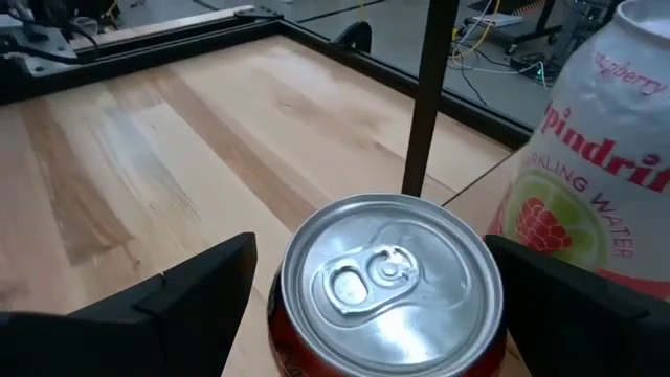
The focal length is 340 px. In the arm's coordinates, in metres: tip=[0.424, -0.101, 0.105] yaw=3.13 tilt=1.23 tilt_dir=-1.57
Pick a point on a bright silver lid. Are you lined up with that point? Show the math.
Bright silver lid: pixel (389, 283)
Where the gripper would land, going straight down: (372, 247)
Gap right in the picture ≈ 0.002 m
Gap up in the picture ≈ -0.022 m
Picture right, in the arm's axes = (cos(yaw), sin(yaw)) = (cos(3.13), sin(3.13)) = (-1.000, 0.012)
Picture up, in the arm's axes = (-sin(yaw), cos(yaw)) = (-0.012, -1.000)
Move = gap right · picture right + gap up · picture up = 0.002 · (-1.000, 0.012) + (-0.022) · (-0.012, -1.000) = (-0.002, 0.022) m
Goal = tip + move = (0.424, -0.101) + (-0.002, 0.022) = (0.422, -0.079) m
Length of the move = √((-0.002)² + 0.022²) = 0.022 m
Lined up (within 0.02 m)? 0.022 ≥ 0.02, so no
